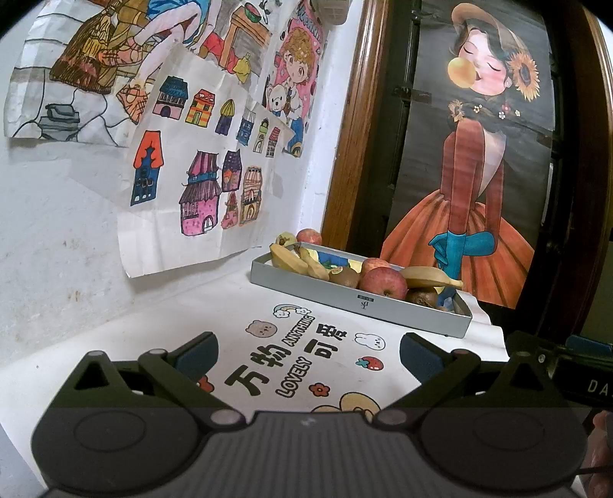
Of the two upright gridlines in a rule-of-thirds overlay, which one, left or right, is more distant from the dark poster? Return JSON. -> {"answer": "left"}
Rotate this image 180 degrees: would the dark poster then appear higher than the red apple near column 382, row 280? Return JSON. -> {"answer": "no"}
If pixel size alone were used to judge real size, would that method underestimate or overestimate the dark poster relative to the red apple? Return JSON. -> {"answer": "underestimate"}
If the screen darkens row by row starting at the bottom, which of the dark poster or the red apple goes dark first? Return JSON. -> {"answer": "the red apple"}
